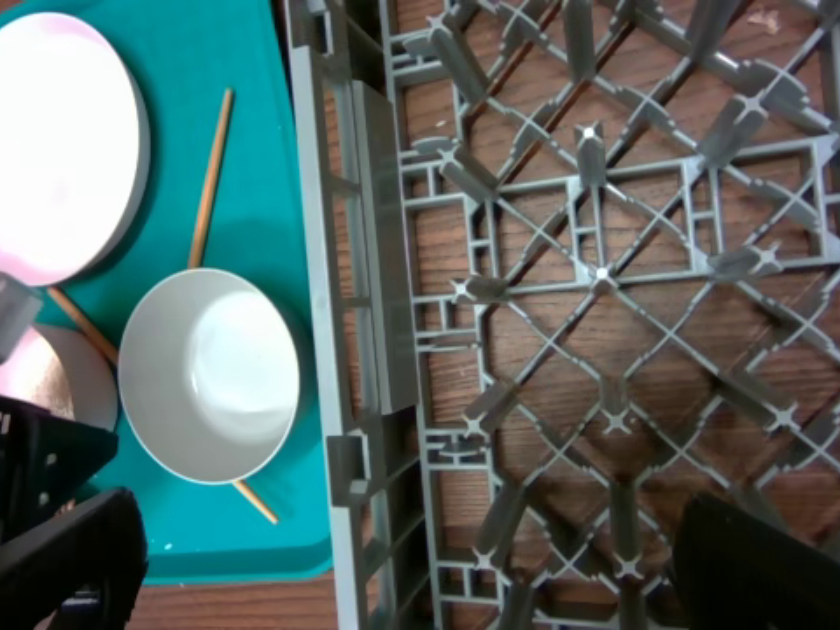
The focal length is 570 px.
Suppose a fan blew on the grey dish rack at <604, 279> from the side that faces the centre of the picture. Which way would it get pushed, right or left?
Options: left | right
Answer: right
Poking the pale blue bowl at <210, 378> so it moves toward the image's vertical centre line: right or left side?
Options: right | left
Answer: left
Looking at this photo's reflection in a mirror, which side of the picture is the white plate at <44, 149> on, left or right?
Options: right | left
Answer: right
